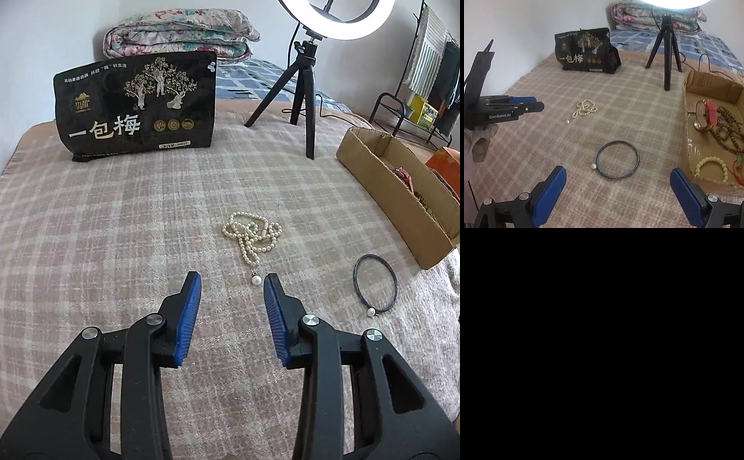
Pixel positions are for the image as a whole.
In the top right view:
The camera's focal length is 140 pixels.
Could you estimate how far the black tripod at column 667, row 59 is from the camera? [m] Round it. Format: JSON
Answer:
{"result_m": 0.32}
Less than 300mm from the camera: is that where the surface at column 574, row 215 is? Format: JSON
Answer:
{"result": true}
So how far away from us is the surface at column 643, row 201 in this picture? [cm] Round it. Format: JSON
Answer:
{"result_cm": 16}
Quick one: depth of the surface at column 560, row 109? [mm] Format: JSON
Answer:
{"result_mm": 344}
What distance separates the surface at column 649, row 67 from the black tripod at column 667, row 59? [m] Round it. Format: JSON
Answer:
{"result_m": 0.12}
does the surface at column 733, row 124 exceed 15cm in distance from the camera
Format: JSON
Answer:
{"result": true}
